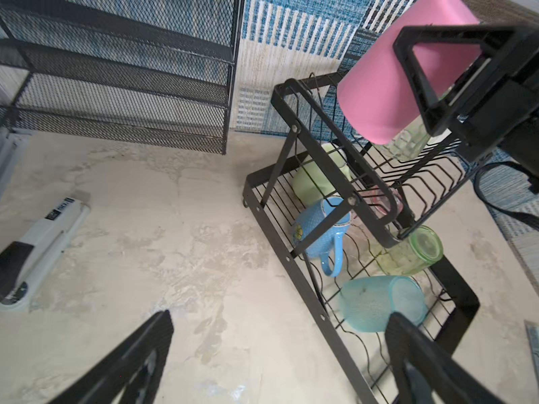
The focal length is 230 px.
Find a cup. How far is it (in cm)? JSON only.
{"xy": [375, 296], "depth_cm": 32.4}
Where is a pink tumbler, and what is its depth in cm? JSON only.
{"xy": [377, 103], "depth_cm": 18.9}
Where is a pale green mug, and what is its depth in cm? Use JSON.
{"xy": [307, 192], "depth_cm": 45.6}
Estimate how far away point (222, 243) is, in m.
0.409
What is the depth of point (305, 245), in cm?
32.9
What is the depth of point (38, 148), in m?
0.402
